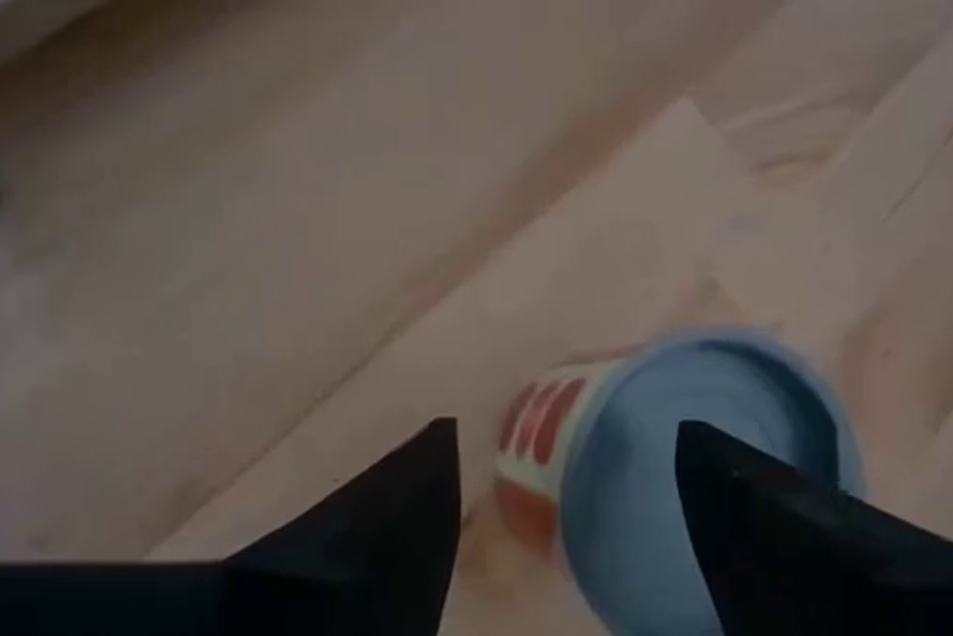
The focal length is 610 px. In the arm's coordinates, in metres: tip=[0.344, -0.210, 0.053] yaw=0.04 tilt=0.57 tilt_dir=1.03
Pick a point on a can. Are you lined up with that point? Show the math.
Can: pixel (641, 475)
Where the gripper would land: (572, 449)
Offset right in the picture ≈ 0.014 m
Offset up in the picture ≈ -0.005 m
Picture right, in the arm's axes = (cos(yaw), sin(yaw)) = (cos(0.04), sin(0.04)) = (0.999, 0.040)
Picture up, in the arm's axes = (-sin(yaw), cos(yaw)) = (-0.040, 0.999)
Move = offset right * picture right + offset up * picture up = 0.014 * (0.999, 0.040) + (-0.005) * (-0.040, 0.999) = (0.014, -0.004) m
Target = tip + move = (0.344, -0.210) + (0.014, -0.004) = (0.358, -0.214) m
Length of the move = sqrt(0.014^2 + (-0.004)^2) = 0.015 m
Lined up (within 0.02 m)? 0.015 < 0.02, so yes
